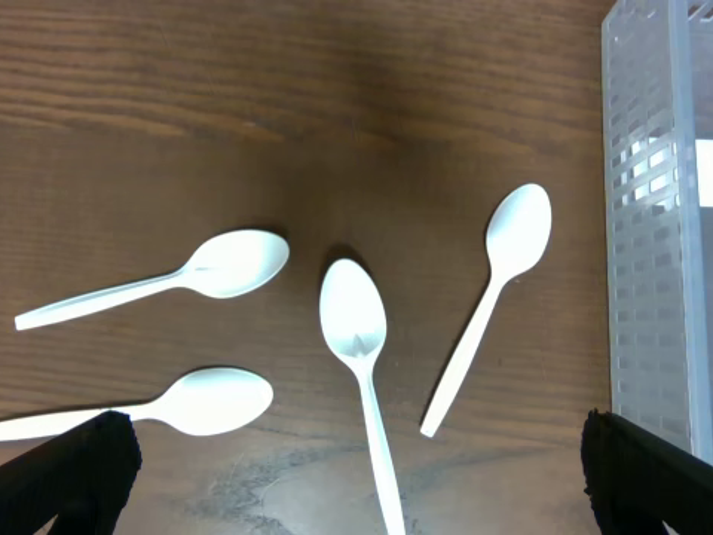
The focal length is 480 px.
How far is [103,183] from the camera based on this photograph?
29.6 centimetres

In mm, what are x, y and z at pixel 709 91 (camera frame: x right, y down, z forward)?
(234, -117, 318)

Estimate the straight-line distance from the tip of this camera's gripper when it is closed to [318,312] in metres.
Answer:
0.197

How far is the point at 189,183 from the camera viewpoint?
11.76 inches

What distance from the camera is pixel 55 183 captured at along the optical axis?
0.295m

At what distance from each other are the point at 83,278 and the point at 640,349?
321mm

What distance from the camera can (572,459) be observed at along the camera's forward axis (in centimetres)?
28.5

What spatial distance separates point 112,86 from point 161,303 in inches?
5.66

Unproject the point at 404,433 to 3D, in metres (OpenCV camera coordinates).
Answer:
(0.028, 0.097, 0.283)

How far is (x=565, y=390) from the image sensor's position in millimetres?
290

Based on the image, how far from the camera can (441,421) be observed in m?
0.285

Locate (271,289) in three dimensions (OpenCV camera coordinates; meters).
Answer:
(-0.052, 0.013, 0.292)

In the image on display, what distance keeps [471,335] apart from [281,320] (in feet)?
0.376

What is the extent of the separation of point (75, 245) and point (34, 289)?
0.034 metres

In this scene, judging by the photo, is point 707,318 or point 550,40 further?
point 550,40

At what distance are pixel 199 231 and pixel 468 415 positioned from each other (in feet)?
0.644

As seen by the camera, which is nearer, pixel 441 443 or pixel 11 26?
pixel 441 443

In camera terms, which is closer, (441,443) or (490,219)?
(441,443)

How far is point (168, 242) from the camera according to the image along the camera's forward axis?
0.961 feet

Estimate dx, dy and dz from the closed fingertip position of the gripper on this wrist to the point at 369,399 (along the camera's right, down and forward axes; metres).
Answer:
(0.009, 0.043, 0.188)

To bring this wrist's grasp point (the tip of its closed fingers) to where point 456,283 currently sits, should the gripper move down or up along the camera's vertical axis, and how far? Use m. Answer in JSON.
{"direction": "up", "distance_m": 0.024}

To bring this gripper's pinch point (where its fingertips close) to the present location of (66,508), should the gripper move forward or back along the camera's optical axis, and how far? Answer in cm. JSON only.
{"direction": "back", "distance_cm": 1.9}

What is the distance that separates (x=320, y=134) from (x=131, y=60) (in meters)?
0.132

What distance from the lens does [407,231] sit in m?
0.300

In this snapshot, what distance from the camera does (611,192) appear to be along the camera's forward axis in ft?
0.992
